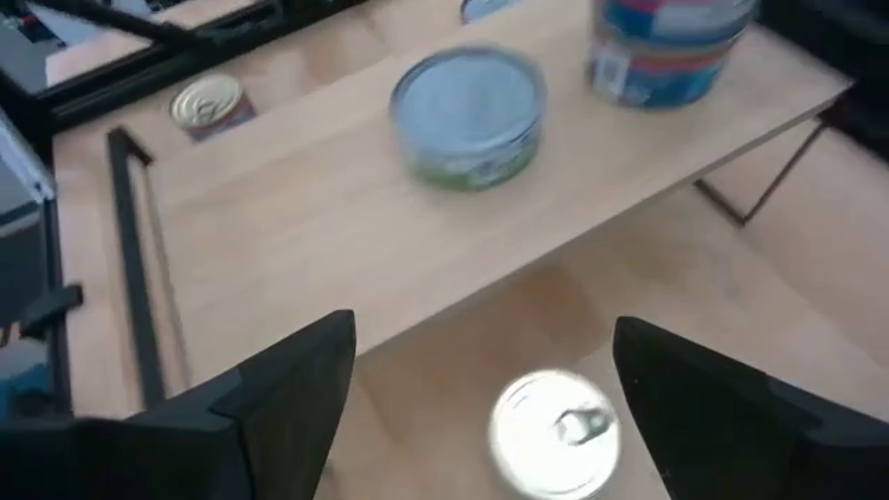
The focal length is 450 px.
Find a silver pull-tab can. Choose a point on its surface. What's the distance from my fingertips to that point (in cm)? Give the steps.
Where the fingertips would meet: at (490, 329), depth ≈ 10.9 cm
Silver pull-tab can: at (556, 434), depth ≈ 29.0 cm
Forward = object depth - fingertip depth = 29.0 - 10.9 = 18.1 cm
Right of the fingertips ≈ 6.0 cm
Down from the fingertips ≈ 9.9 cm
Distance = √(forward² + right² + down²) = √(18.1² + 6.0² + 9.9²) = 21.5 cm
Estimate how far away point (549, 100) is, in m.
0.29
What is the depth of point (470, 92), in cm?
24.7
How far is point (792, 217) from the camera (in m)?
0.39
